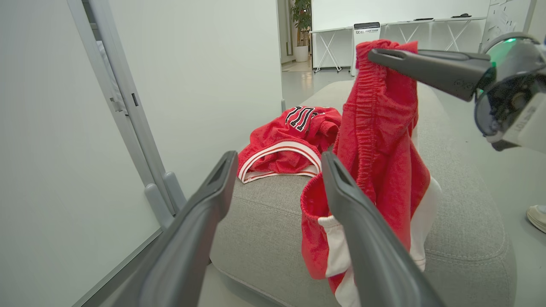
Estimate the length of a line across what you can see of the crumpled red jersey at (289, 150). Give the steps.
Physical size ≈ 13.1 cm
Opposite edges: (286, 110), (291, 174)
Size in pixels = √((291 - 286)² + (174 - 110)²) = 64 px
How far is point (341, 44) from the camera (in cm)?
356.4
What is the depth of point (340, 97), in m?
0.813
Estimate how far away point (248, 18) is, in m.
0.964
